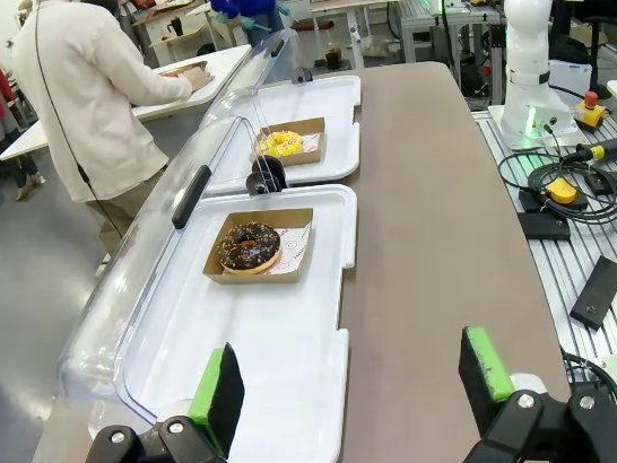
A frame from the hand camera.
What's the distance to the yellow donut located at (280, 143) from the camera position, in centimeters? It's roughly 79.4 centimeters from the lens.
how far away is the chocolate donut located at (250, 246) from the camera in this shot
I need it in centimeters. I'd estimate 57.9 centimeters.
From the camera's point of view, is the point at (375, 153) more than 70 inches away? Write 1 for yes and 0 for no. 0
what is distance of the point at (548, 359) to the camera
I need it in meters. Maybe 0.388 meters.
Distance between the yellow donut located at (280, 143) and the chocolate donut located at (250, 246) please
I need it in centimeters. approx 29.1 centimeters
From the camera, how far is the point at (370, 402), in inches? It's about 16.0 inches away.
